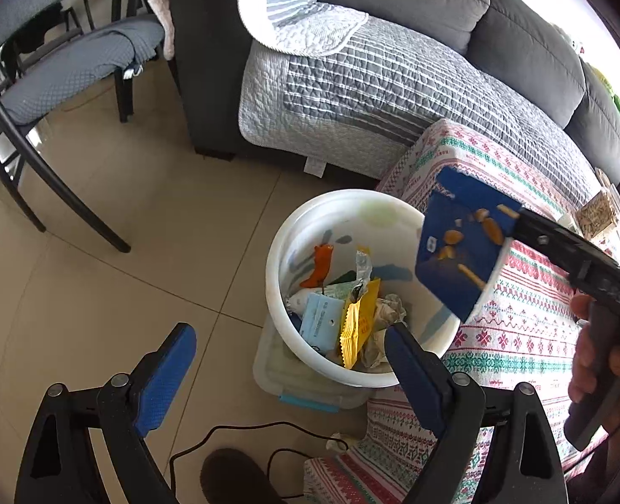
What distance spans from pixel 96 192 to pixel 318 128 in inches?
24.42

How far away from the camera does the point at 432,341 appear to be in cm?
20.9

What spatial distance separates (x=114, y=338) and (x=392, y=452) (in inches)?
20.71

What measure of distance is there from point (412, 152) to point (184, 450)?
0.696 m

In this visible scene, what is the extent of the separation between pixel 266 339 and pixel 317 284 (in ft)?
0.357

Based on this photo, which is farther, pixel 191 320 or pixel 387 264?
pixel 191 320

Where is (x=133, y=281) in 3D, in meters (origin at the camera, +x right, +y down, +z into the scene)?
(-0.376, 0.062, 0.458)

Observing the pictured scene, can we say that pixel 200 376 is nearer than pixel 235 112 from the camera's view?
Yes

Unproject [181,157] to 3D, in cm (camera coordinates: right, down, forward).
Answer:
(-35.8, -26.9, 62.9)

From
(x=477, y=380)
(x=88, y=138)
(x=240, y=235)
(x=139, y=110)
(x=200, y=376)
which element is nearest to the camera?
(x=477, y=380)

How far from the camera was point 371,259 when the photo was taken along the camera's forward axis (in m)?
0.346

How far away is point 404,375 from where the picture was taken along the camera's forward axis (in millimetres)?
86

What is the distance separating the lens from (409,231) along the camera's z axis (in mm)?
267

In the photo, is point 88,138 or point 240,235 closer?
point 240,235

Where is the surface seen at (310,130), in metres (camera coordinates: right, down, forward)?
(0.004, -0.238, 0.467)

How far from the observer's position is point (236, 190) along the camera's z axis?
609mm

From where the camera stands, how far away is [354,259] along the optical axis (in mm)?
359

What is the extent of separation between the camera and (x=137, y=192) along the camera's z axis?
553 mm

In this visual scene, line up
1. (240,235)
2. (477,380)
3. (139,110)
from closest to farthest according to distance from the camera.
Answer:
(477,380) → (240,235) → (139,110)

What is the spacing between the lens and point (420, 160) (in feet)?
1.260

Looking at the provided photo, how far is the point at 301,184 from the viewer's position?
25.77 inches

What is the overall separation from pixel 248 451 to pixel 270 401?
0.112 metres

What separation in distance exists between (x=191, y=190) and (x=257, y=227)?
20.3 cm
